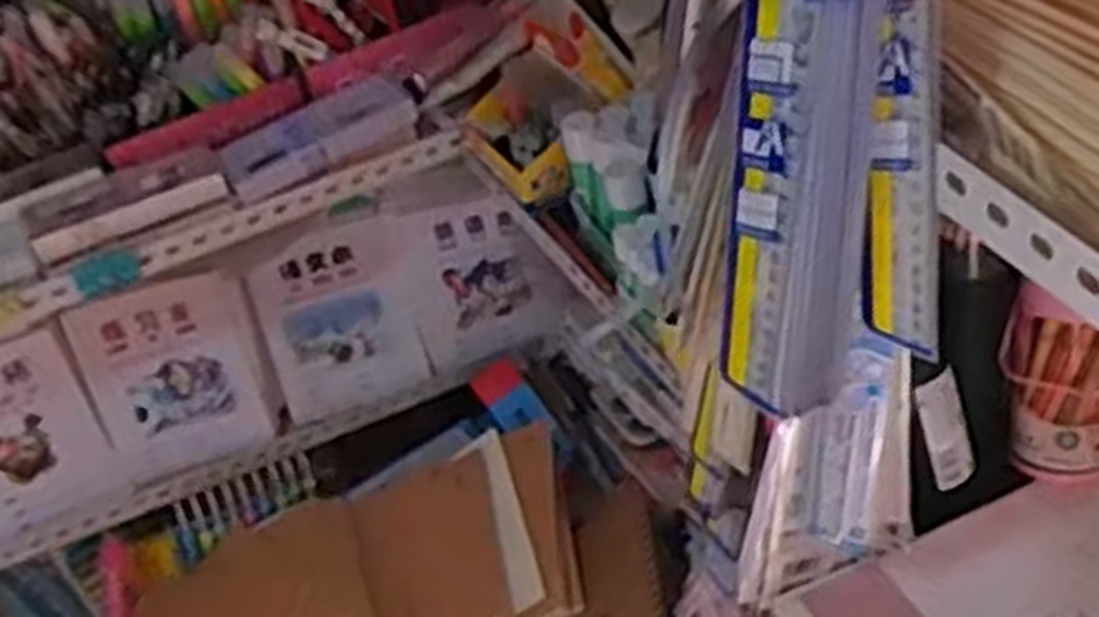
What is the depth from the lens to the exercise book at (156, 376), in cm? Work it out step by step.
Edge pixels: (149, 284), (205, 464)
True size parallel to the image plane ≈ 19.5 cm
Size in the image = √((205 − 149)² + (464 − 284)²) = 189 px
Focal length ≈ 1290 px
Distance = focal length × true size / size in the image = 1290 × 19.5 / 189 = 133.1 cm
